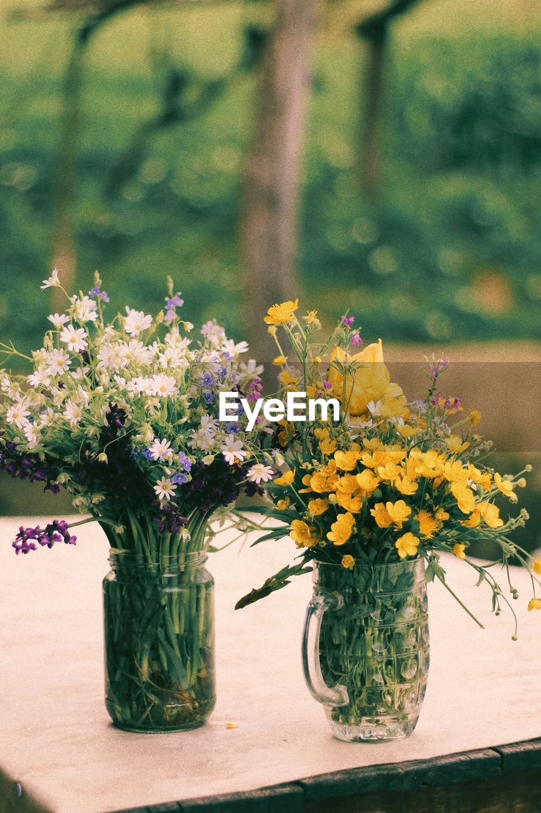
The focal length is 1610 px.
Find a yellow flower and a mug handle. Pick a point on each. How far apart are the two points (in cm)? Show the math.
Yellow flower: at (364, 380), depth ≈ 137.0 cm
Mug handle: at (314, 651), depth ≈ 131.9 cm
Gap in the image plane ≈ 22.7 cm
Depth gap = 137.0 − 131.9 = 5.1 cm
Distance = √(gap in the image plane² + depth gap²) = √(22.7² + 5.1²) = 23.3 cm
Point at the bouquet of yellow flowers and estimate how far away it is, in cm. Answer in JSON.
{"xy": [377, 519], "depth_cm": 128.8}
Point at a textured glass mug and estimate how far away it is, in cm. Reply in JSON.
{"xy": [367, 648], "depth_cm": 131.7}
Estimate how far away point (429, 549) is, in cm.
134.5
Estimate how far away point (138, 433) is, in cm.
133.9
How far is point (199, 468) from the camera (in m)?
1.35
